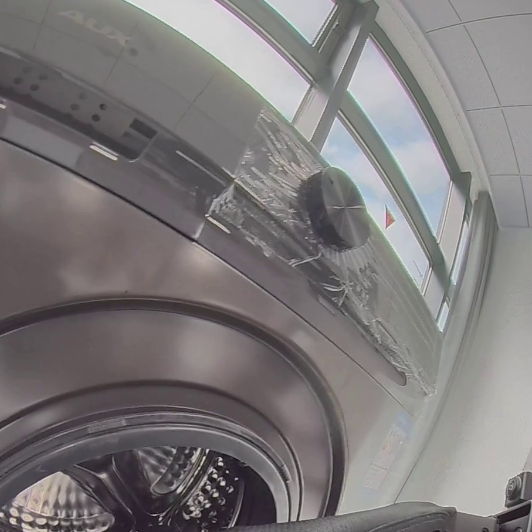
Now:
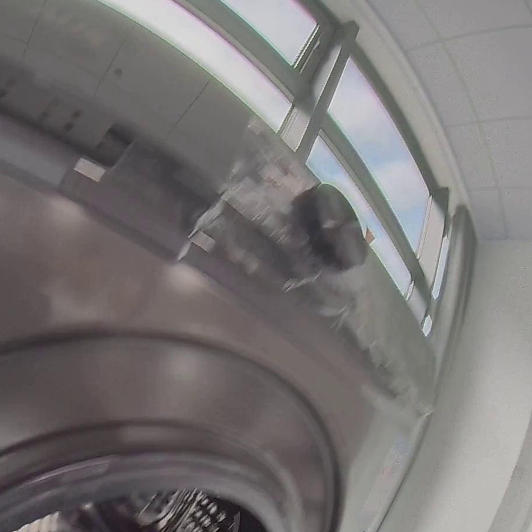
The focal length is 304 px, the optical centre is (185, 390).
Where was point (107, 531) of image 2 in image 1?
[120, 501]
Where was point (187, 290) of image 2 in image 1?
[202, 265]
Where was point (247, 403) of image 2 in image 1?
[254, 371]
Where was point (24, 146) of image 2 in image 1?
[55, 136]
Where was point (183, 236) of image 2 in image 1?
[198, 216]
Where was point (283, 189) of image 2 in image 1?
[291, 174]
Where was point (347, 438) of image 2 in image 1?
[350, 410]
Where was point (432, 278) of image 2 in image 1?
[451, 263]
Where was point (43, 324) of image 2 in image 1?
[73, 293]
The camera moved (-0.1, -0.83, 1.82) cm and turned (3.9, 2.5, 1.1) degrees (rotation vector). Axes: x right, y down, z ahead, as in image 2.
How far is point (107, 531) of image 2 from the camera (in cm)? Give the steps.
In image 1: (120, 501)
Lens distortion: too large to triangulate
Estimated depth: about 50.7 cm
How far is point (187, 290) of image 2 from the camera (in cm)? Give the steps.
In image 1: (202, 265)
Lens distortion: too large to triangulate
Estimated depth: about 14.2 cm
